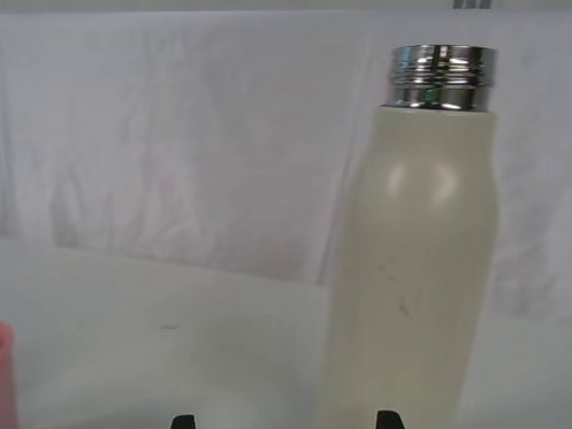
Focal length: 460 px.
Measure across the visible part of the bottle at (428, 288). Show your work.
Actual size ≈ 5.9 cm
Edge pixels: (334, 272), (482, 298)
Size in pixels = √((482 − 334)² + (298 − 272)²) = 150 px
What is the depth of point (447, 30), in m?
0.478
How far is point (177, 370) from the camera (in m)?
0.365
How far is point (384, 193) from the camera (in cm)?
16.4
